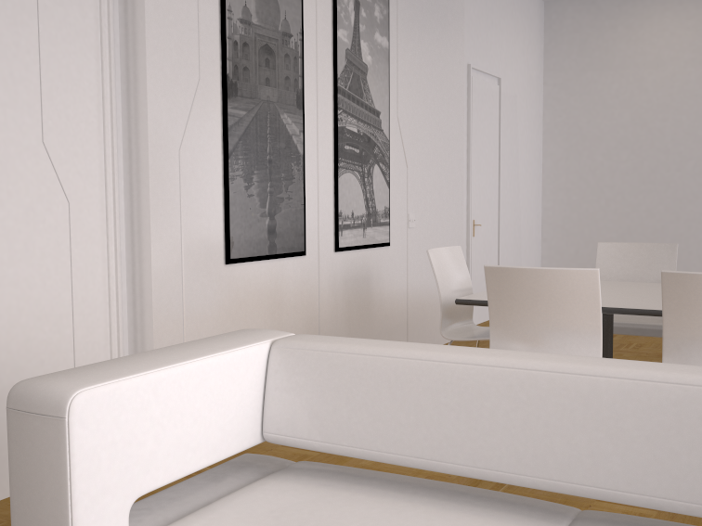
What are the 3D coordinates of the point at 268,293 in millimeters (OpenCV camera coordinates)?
(-465, 173, 4642)

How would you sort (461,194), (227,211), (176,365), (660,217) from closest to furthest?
(176,365)
(227,211)
(461,194)
(660,217)

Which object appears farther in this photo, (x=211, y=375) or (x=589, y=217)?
(x=589, y=217)

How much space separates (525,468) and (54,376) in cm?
98

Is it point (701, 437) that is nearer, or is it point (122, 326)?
point (701, 437)

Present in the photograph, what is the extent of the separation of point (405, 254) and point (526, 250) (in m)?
3.55

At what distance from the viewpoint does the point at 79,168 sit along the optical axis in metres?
3.61

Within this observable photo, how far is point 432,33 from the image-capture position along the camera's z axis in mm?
6518

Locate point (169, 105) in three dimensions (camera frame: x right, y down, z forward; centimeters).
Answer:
(-86, -75, 387)

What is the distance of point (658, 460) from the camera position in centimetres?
160

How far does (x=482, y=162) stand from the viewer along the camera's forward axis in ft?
26.2

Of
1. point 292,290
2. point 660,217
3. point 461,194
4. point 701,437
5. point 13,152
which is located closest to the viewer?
point 701,437

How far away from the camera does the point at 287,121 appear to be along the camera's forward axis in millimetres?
4726

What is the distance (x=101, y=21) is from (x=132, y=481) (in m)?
2.63

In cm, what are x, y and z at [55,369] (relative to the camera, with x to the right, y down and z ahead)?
(-128, 46, 352)

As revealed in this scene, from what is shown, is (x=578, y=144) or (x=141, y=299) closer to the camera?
(x=141, y=299)

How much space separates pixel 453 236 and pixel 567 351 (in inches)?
145

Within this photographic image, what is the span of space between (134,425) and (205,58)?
281 cm

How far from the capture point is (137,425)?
1.66 m

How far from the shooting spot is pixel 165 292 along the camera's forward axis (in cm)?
389

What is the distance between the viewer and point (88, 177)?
12.0 ft

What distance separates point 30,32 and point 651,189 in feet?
24.7

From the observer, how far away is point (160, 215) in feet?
12.6
